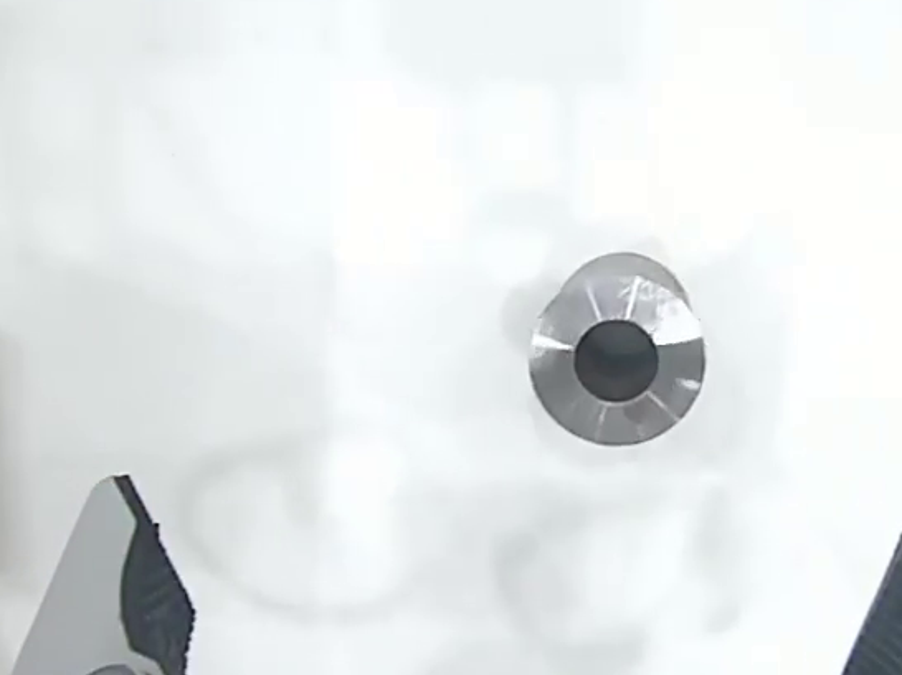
[request] To pick up the small metal socket seen at (x=615, y=352), how wide is it across, in inches?
[reply] 1.5 inches
[request] The small metal socket seen at (x=615, y=352) — depth, in inches?
[reply] 6.8 inches
